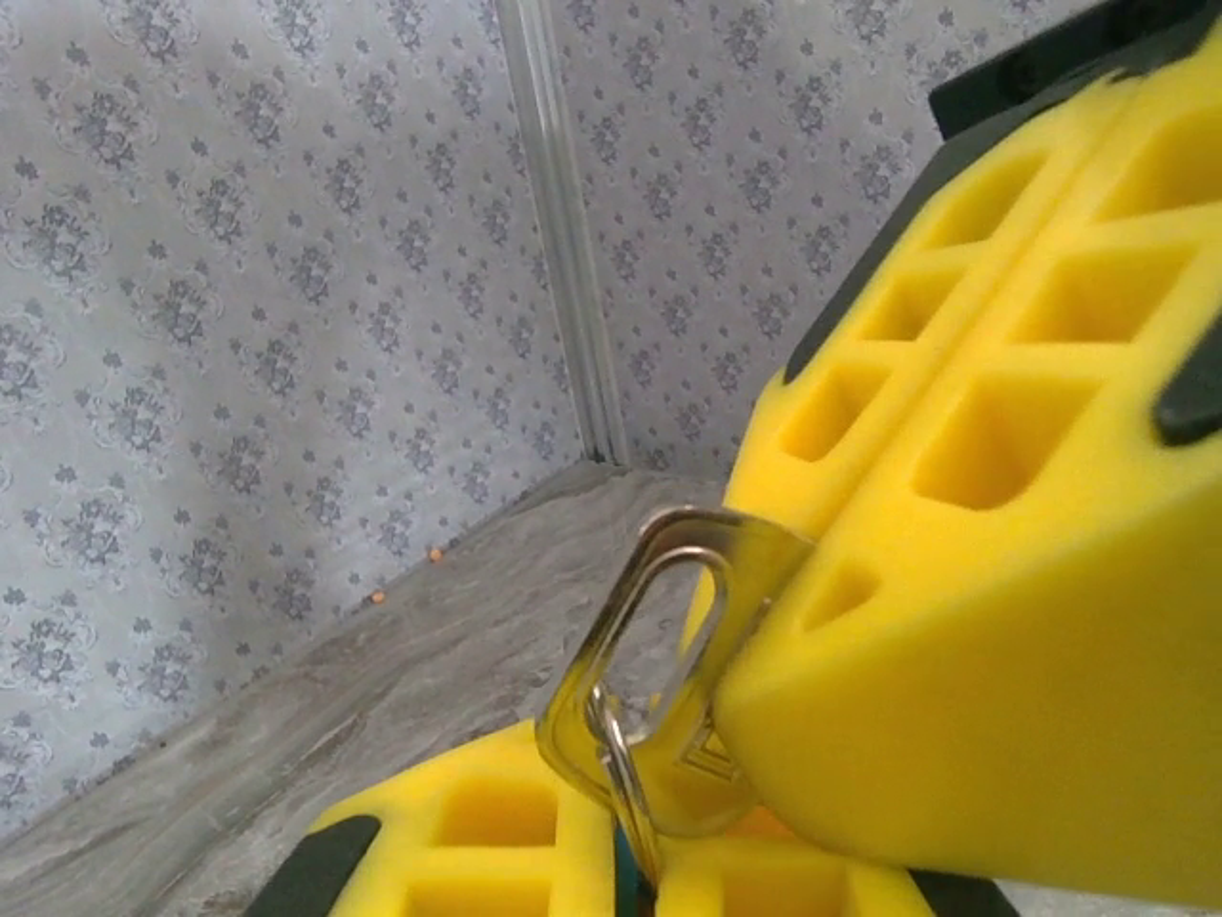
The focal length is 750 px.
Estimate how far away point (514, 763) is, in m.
0.073
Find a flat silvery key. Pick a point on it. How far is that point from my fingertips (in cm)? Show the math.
Where the fingertips would meet: at (630, 741), depth ≈ 9.3 cm
Flat silvery key: at (707, 780), depth ≈ 6.8 cm
Ahead = object depth − fingertip depth = 6.8 − 9.3 = -2.5 cm
Right of the fingertips ≈ 0.7 cm
Down from the fingertips ≈ -0.6 cm
Distance = √(ahead² + right² + down²) = √((-2.5)² + 0.7² + (-0.6)²) = 2.7 cm
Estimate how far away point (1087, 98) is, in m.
0.067
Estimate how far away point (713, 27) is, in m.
0.692
